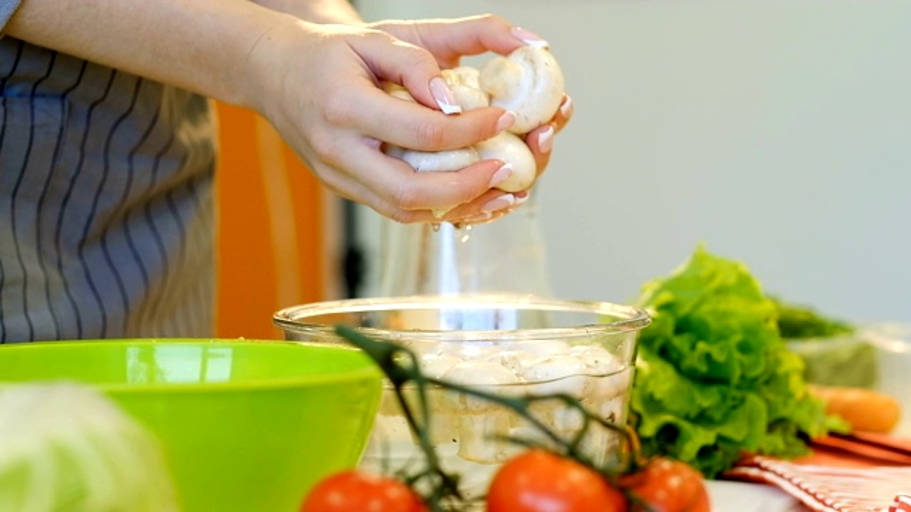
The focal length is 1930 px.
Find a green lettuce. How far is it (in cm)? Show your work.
Pixel: (719, 370)
Edges: (676, 270), (753, 452)
Size in pixels = √((753 - 676)² + (452 - 270)²) = 198 px
Actual size ≈ 13.8 cm
Distance from the camera = focal length · actual size / size in pixels = 1930 · 13.8 / 198 = 134.5 cm
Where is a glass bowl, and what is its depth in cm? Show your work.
Pixel: (490, 366)
Edges: (285, 334), (629, 377)
Size in pixels = √((629 - 285)² + (377 - 334)²) = 347 px
Actual size ≈ 18.9 cm
Distance from the camera = focal length · actual size / size in pixels = 1930 · 18.9 / 347 = 105.1 cm
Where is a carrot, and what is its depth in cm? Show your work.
Pixel: (860, 407)
Edges: (810, 390), (898, 418)
Size in pixels = √((898 - 810)² + (418 - 390)²) = 92 px
Actual size ≈ 7.2 cm
Distance from the camera = focal length · actual size / size in pixels = 1930 · 7.2 / 92 = 151.0 cm
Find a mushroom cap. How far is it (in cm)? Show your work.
Pixel: (436, 158)
Edges: (386, 152), (478, 160)
Size in pixels = √((478 - 386)² + (160 - 152)²) = 92 px
Actual size ≈ 5.3 cm
Distance from the camera = focal length · actual size / size in pixels = 1930 · 5.3 / 92 = 111.2 cm
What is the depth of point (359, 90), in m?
1.051
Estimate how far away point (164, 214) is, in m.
1.385
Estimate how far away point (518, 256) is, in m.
1.518
